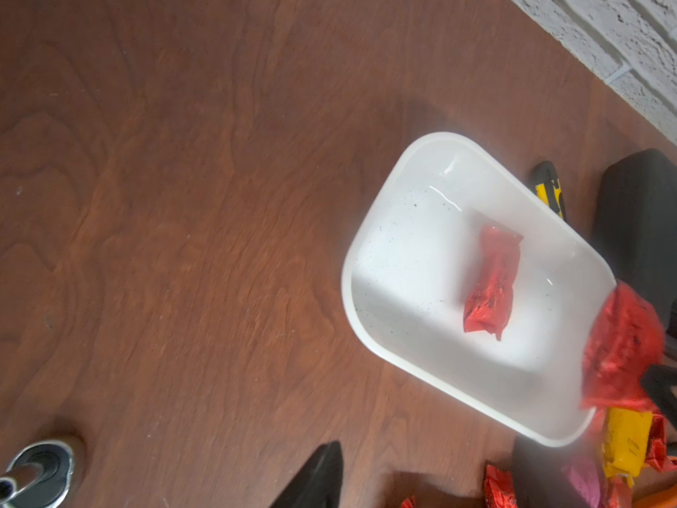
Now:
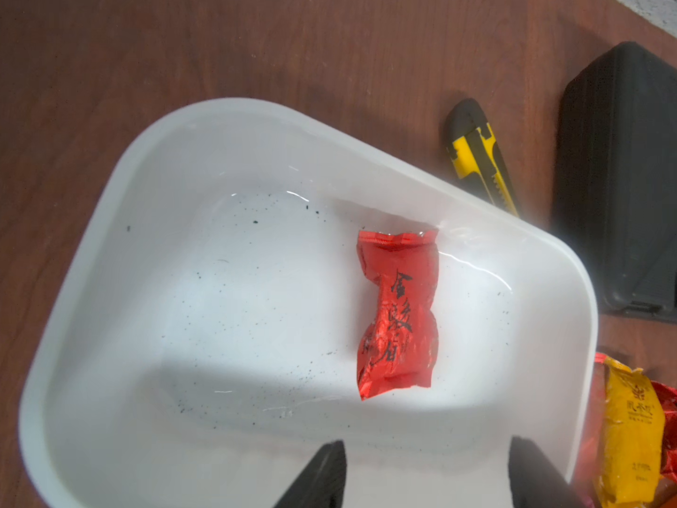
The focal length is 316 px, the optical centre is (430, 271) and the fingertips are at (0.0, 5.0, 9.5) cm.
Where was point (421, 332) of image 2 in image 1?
[505, 299]
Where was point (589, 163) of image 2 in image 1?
[621, 220]
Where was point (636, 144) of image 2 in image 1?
[654, 214]
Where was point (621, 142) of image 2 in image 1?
[645, 210]
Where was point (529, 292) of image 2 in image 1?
[571, 298]
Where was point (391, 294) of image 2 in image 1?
[500, 265]
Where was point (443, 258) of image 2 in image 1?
[521, 258]
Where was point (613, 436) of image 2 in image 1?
[616, 416]
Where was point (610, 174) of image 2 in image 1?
[636, 229]
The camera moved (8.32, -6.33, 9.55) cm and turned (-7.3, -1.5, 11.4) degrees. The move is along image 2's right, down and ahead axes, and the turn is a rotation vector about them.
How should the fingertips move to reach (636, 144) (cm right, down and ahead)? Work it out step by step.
Same point in image 1: (654, 214)
Lens distortion: small, but non-square pixels can throw off triangulation
Estimated depth ≈ 22.7 cm
Right of the camera ≈ 14.9 cm
Down from the camera ≈ -8.6 cm
From the fingertips = (right, down, depth) - fingertips = (14.9, -8.6, 22.7) - (0.0, 5.0, 9.5) = (14.9, -13.6, 13.2) cm
If I closed now, would that point be between the fingertips? no
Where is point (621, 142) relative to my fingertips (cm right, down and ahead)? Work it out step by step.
Same point in image 1: (645, 210)
Lens distortion: small, but non-square pixels can throw off triangulation
Estimated depth ≈ 22.4 cm
Right of the camera ≈ 13.6 cm
Down from the camera ≈ -8.7 cm
From the fingertips = (right, down, depth) - fingertips = (13.6, -8.7, 22.4) - (0.0, 5.0, 9.5) = (13.6, -13.7, 12.9) cm
If I closed now, would that point be between the fingertips? no
